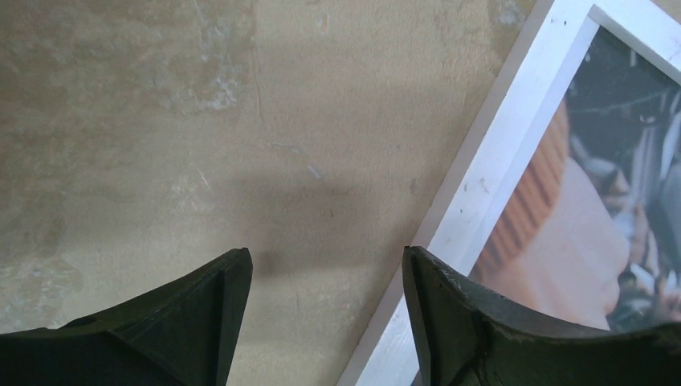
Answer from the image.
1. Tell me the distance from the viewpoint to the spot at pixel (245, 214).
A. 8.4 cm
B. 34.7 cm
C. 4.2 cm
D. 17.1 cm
D
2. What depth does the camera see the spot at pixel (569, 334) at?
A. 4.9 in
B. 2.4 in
B
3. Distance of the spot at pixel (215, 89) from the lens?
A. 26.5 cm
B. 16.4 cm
B
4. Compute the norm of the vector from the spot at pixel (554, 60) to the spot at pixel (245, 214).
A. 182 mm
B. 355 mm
A
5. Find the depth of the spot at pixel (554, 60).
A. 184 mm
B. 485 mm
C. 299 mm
A
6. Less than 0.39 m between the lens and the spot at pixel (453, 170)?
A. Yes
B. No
A
